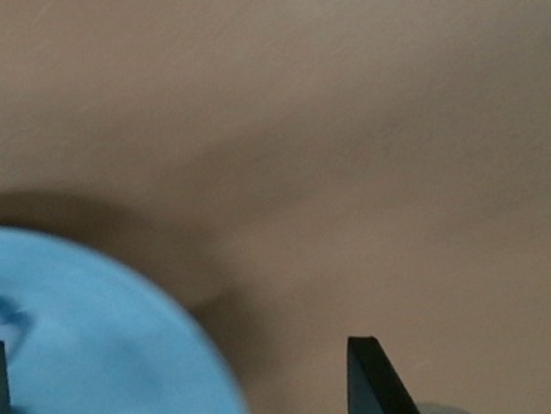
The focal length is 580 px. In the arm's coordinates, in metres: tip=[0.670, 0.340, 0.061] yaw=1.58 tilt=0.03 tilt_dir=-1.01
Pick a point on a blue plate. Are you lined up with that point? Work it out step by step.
Blue plate: pixel (127, 401)
Where the gripper would land: (190, 269)
Error right in the picture: about -0.026 m
Error up in the picture: about -0.053 m
Picture right, in the arm's axes = (cos(yaw), sin(yaw)) = (cos(1.58), sin(1.58)) = (-0.009, 1.000)
Picture up, in the arm's axes = (-sin(yaw), cos(yaw)) = (-1.000, -0.009)
Move = error right * picture right + error up * picture up = -0.026 * (-0.009, 1.000) + (-0.053) * (-1.000, -0.009) = (0.053, -0.026) m
New position = tip + move = (0.670, 0.340) + (0.053, -0.026) = (0.723, 0.314) m
Length of the move = sqrt(0.053^2 + (-0.026)^2) = 0.059 m
Lined up (within 0.02 m)? 0.059 >= 0.02, so no
